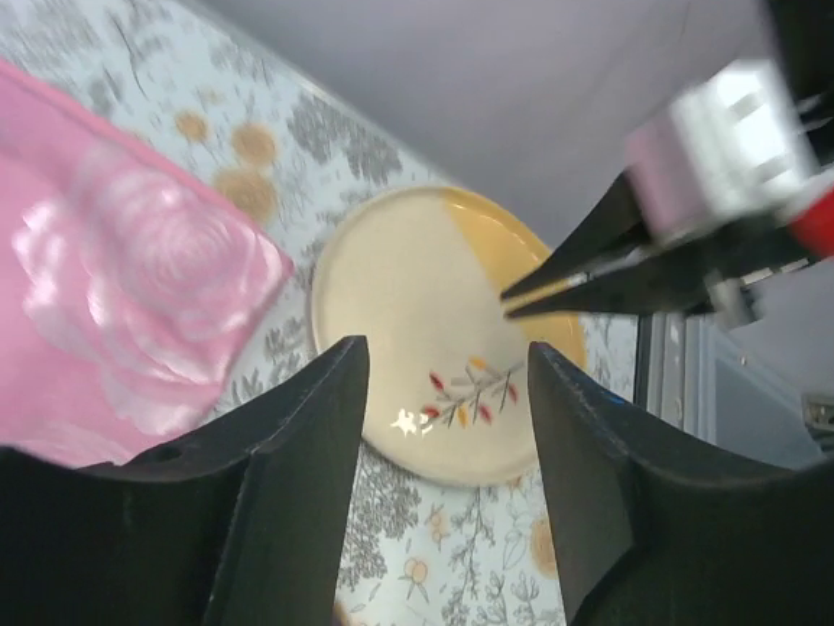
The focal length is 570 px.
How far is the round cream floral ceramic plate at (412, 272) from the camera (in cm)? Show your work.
Actual span ≈ 21.1 cm
Opposite edges: (380, 197), (522, 472)
Apparent span = √((522 - 380)² + (472 - 197)²) = 309 px
Distance = focal length × actual span / apparent span = 570 × 21.1 / 309 = 38.9 cm
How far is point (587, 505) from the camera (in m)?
0.086
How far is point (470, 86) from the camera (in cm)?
42.7
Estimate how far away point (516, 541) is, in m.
0.363
